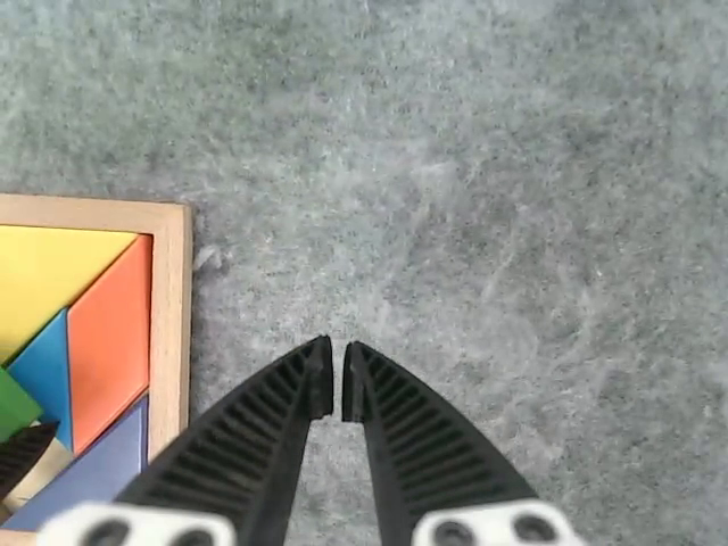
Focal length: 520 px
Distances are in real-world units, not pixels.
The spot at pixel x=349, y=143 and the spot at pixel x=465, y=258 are 0.05 meters apart.
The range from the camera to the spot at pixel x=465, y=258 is 0.17 meters.
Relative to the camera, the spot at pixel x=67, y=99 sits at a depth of 0.17 meters.
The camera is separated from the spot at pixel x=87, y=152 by 0.17 meters.
